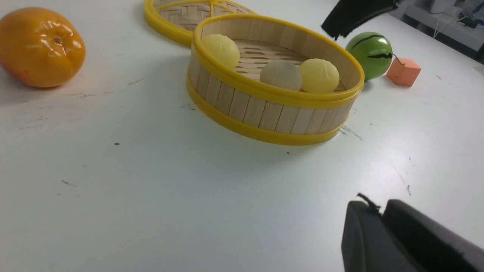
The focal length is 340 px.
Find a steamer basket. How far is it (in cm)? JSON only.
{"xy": [281, 116], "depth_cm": 36.6}
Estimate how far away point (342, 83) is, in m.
0.483
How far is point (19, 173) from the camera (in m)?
0.279
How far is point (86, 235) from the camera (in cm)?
25.1
